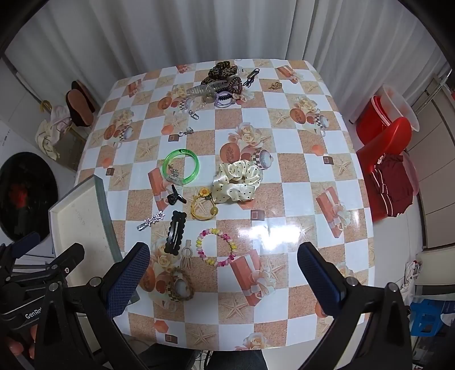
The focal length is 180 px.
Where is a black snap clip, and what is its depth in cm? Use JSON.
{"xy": [176, 232], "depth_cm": 30.8}
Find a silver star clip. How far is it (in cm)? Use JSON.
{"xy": [150, 220], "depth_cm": 32.0}
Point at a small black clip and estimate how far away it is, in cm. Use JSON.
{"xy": [174, 197], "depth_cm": 32.6}
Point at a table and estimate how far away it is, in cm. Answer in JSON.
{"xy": [284, 199], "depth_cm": 31.8}
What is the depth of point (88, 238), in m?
0.306
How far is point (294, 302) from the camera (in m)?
0.258
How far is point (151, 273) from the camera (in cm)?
28.9
